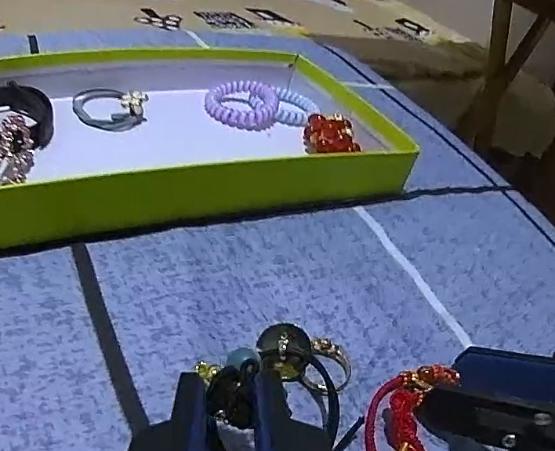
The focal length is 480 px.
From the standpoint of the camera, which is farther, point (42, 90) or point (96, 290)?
point (42, 90)

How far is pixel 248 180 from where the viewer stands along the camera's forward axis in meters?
0.228

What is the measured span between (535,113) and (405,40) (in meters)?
0.371

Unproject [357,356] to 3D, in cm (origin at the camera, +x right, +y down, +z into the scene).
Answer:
(3.3, 5.3, 19.0)

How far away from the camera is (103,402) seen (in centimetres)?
14.4

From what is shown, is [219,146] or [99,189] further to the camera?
[219,146]

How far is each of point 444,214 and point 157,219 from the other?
0.183 m

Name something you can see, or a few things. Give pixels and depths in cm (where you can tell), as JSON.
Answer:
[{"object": "red cord bracelet", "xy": [395, 420]}, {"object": "green tray", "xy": [156, 199], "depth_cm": 20.7}]

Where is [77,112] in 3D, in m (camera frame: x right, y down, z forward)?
(-0.122, -0.072, 0.277)

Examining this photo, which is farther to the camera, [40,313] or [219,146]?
[219,146]

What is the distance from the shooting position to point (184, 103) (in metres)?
0.323

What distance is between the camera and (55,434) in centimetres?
12.9

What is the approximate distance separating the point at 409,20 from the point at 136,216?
4.137ft

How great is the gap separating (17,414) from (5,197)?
0.084 m

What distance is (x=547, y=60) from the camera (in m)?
1.122

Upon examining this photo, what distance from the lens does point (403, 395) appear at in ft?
0.572

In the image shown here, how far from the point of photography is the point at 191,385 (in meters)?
0.111

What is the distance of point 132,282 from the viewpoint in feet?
0.615
